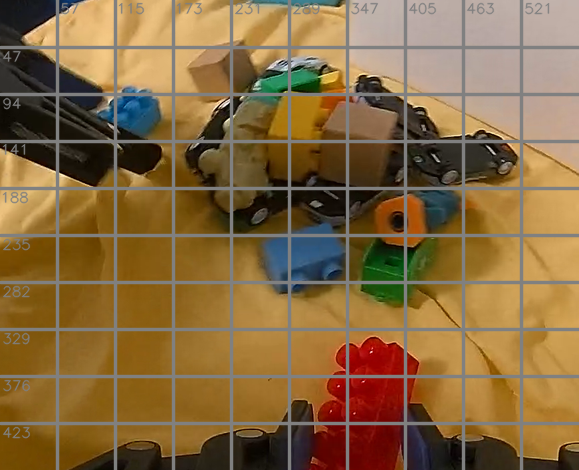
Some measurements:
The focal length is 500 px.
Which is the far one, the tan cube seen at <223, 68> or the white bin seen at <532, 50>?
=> the tan cube
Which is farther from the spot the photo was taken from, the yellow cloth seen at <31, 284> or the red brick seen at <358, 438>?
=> the yellow cloth
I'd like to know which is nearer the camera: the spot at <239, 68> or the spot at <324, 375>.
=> the spot at <324, 375>
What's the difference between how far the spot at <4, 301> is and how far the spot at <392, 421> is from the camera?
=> 7.1 cm
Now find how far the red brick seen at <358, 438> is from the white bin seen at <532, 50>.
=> 22.8 cm
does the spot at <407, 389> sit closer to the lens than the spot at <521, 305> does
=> yes
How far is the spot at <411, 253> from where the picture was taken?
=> 20.4 cm
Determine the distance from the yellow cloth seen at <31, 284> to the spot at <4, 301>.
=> 1.6 cm
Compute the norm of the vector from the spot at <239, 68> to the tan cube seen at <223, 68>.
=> 1.6 cm
